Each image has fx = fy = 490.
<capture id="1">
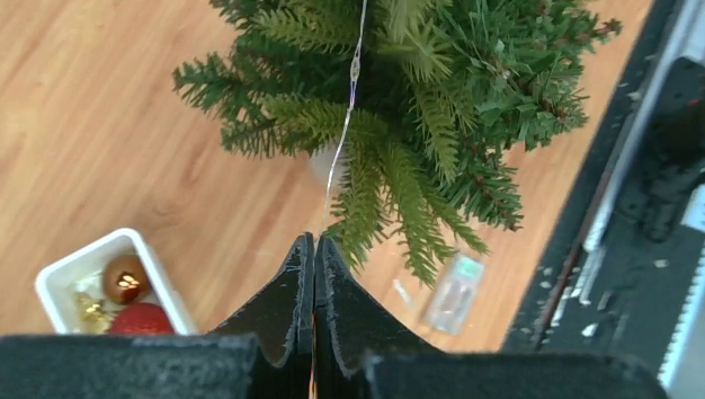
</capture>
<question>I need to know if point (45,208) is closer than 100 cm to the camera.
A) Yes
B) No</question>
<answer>A</answer>
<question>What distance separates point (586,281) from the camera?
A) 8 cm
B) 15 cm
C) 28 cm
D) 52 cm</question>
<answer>D</answer>
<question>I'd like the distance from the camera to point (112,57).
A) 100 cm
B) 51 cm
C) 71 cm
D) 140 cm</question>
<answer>B</answer>
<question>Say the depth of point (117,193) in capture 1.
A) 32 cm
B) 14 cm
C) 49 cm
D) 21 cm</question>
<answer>C</answer>
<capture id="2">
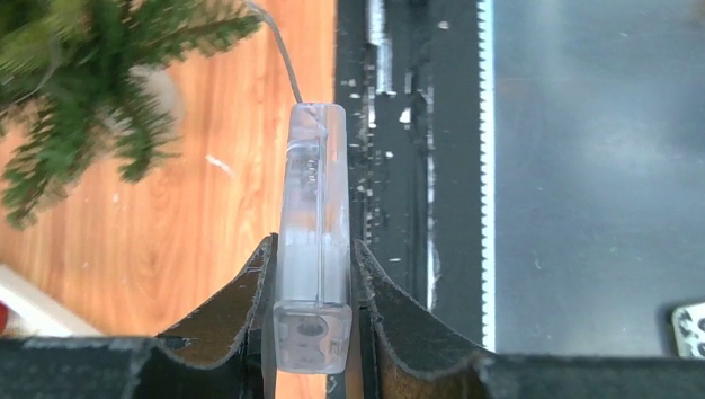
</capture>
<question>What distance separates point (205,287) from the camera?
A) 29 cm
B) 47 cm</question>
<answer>B</answer>
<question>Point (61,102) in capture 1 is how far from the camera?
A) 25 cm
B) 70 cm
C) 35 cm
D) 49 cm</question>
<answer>D</answer>
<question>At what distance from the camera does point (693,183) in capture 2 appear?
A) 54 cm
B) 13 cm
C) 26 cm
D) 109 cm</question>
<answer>A</answer>
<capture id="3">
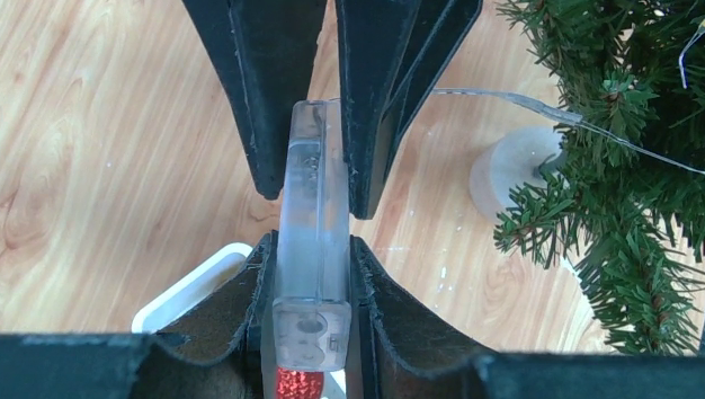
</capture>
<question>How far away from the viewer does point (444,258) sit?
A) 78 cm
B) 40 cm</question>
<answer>B</answer>
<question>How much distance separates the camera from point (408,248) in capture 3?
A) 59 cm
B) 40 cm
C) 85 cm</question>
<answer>B</answer>
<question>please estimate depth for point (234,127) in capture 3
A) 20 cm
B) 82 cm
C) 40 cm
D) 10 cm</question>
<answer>C</answer>
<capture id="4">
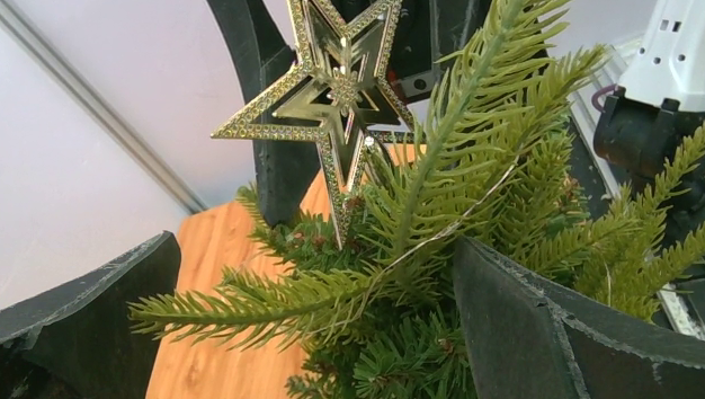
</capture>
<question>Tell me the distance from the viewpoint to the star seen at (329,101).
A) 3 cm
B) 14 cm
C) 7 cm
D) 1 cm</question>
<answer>B</answer>
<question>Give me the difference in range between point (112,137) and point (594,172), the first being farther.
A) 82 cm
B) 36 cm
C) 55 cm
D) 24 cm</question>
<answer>D</answer>
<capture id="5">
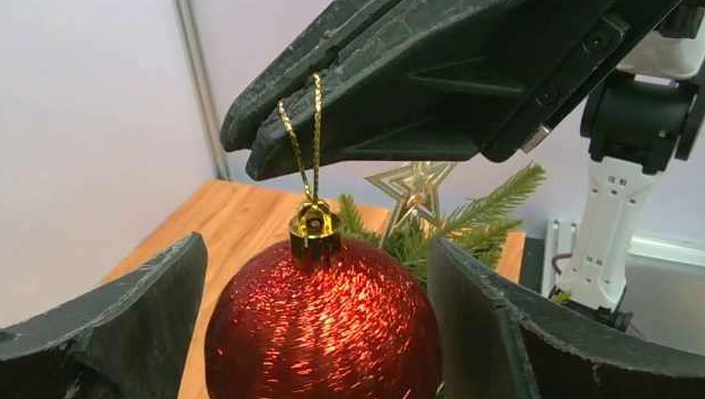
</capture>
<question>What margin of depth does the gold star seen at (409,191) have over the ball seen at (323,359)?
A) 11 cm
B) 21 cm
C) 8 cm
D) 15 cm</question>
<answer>B</answer>
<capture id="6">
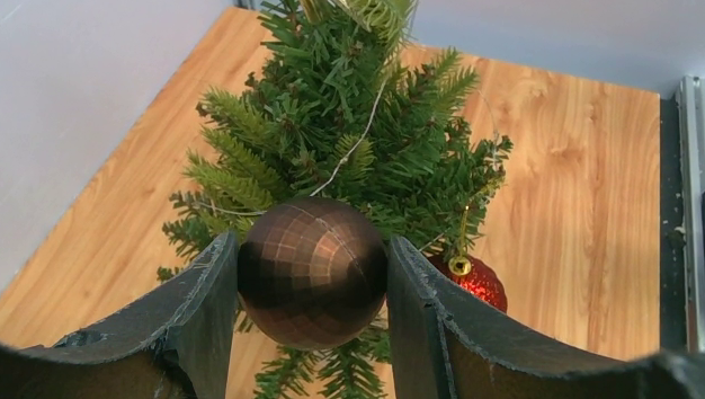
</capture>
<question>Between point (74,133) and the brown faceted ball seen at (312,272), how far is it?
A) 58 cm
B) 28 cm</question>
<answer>A</answer>
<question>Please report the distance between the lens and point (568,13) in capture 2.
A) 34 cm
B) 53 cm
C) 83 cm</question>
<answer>B</answer>
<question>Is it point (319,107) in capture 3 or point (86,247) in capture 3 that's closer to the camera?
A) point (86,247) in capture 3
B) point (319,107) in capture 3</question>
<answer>B</answer>
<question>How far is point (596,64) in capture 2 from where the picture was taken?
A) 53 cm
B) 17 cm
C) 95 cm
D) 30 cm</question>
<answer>A</answer>
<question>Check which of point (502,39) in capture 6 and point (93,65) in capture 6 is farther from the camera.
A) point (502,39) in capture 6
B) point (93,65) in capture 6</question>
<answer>A</answer>
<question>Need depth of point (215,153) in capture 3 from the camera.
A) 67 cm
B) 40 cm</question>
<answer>B</answer>
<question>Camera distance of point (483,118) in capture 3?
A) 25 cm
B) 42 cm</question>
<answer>B</answer>
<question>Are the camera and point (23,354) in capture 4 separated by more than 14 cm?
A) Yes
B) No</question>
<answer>B</answer>
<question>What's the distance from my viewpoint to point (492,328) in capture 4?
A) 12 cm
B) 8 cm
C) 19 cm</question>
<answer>A</answer>
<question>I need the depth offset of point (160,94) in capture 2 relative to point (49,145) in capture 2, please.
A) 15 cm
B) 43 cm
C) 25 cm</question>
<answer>C</answer>
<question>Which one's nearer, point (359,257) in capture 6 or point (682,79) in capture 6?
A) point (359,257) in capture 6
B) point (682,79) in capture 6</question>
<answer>A</answer>
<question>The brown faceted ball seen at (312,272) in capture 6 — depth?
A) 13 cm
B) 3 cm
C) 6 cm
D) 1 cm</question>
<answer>A</answer>
